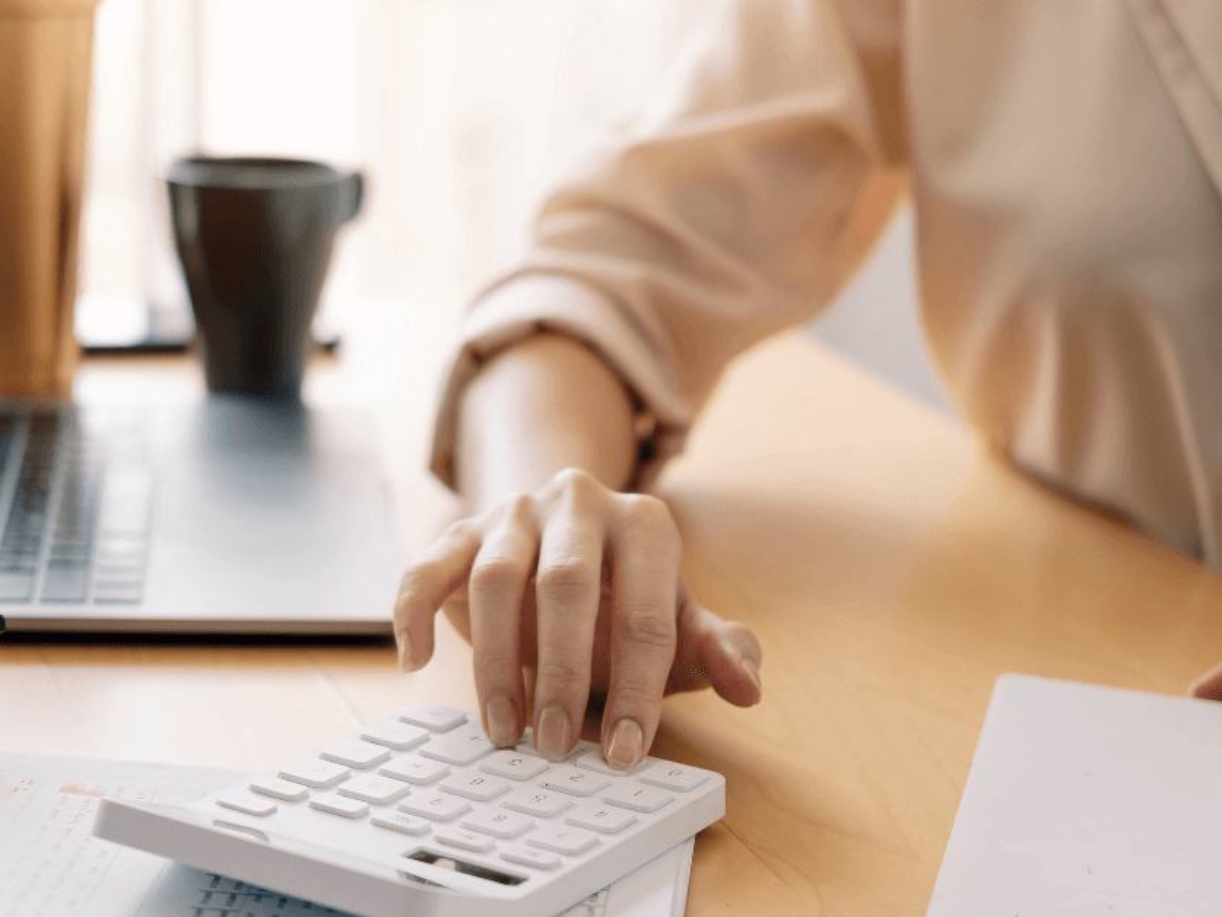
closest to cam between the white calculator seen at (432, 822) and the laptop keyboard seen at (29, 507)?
The white calculator
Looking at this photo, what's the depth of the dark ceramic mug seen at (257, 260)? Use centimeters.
90.4 cm
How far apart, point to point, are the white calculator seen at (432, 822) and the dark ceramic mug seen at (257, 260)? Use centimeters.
44.7 cm
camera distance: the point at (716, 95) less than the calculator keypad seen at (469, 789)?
No
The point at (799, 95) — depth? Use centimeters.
85.8 cm
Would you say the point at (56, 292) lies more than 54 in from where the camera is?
No
